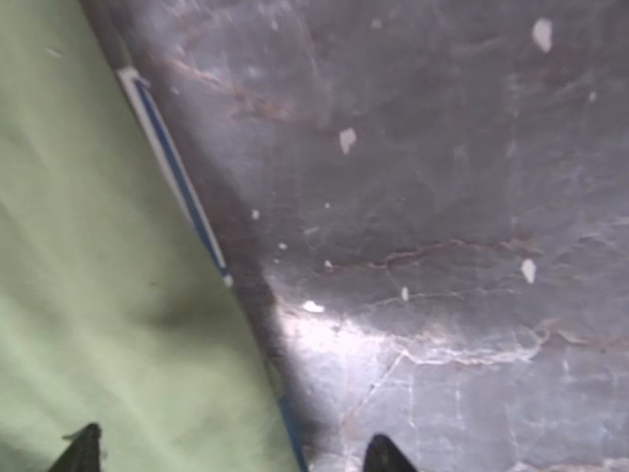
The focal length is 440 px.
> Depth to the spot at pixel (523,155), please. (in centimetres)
12.3 centimetres.
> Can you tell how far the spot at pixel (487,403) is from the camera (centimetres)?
14.5 centimetres.
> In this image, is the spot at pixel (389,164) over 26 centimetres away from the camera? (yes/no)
No.
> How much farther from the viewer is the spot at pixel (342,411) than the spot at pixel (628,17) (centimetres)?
3.2 centimetres.
